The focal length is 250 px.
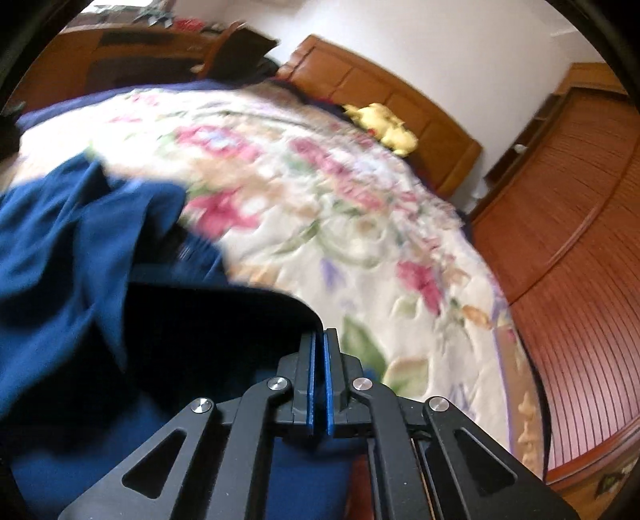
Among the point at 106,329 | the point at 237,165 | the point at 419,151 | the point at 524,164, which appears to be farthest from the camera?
the point at 419,151

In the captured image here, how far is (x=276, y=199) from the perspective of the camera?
38.9 cm

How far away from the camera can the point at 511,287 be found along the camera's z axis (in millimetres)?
761

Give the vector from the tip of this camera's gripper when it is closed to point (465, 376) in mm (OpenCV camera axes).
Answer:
(264, 148, 245)

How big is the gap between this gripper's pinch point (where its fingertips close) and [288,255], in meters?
0.21

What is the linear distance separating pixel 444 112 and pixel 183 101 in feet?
5.04

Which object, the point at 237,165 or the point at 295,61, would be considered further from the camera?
the point at 295,61

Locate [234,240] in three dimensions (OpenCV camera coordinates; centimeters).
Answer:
(-9.8, -3.9, 29.1)

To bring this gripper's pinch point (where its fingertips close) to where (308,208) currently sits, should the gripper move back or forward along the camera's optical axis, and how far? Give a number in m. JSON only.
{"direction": "forward", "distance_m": 0.292}

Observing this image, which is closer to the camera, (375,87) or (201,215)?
(201,215)

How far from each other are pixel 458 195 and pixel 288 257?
1713 mm

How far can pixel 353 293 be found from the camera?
1.136 ft

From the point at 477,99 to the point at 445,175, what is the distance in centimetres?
63.3

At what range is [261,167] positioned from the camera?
43.8 centimetres

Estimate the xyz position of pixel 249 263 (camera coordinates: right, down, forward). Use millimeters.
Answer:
(-76, -11, 285)

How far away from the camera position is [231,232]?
297mm

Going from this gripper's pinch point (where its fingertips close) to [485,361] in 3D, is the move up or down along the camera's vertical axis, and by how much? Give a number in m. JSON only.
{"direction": "down", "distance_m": 0.144}

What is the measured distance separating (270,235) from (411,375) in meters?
0.27

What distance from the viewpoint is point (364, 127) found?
1.22 m

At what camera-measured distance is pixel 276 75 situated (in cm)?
129.9

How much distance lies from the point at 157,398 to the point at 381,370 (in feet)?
0.81

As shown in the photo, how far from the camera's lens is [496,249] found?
958mm

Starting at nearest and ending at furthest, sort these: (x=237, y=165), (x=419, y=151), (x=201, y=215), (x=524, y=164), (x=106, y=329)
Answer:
(x=106, y=329)
(x=201, y=215)
(x=237, y=165)
(x=524, y=164)
(x=419, y=151)

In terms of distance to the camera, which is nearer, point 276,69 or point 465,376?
point 465,376

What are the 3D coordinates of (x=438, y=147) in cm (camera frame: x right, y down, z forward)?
(79.9, -82.2, 140.1)

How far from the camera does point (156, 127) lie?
376mm

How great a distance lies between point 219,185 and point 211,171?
4.1 cm
